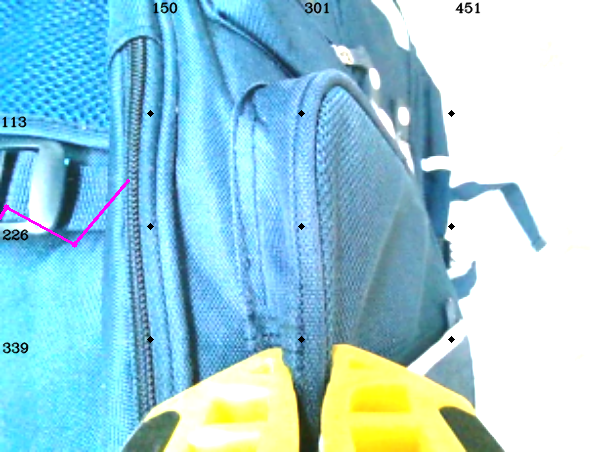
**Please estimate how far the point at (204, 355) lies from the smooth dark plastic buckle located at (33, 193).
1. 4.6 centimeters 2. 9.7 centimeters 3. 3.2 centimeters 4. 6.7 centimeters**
4

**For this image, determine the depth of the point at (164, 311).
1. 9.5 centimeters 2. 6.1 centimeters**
1

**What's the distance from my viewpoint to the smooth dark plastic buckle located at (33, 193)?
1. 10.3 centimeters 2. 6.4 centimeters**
1

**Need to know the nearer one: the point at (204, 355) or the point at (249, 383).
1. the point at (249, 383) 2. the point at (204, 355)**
1

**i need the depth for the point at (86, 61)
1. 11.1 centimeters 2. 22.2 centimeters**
1

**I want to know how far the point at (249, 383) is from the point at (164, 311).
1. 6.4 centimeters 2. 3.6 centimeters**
2

